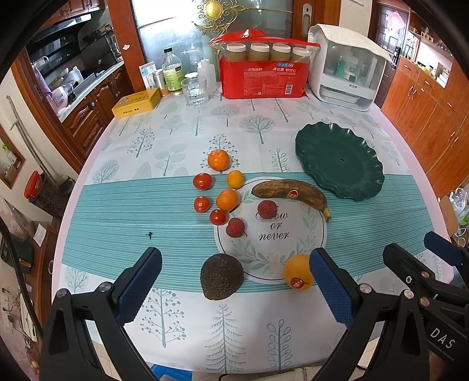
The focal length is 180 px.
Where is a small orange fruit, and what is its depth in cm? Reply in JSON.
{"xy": [227, 200], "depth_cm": 30.4}
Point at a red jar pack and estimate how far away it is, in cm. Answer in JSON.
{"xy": [259, 65], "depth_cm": 41.6}
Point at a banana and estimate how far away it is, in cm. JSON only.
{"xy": [302, 191], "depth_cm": 30.7}
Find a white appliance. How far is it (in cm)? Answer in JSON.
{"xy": [347, 66], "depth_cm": 38.8}
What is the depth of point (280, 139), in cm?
42.2
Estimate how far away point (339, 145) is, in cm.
39.7
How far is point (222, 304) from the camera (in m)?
0.24
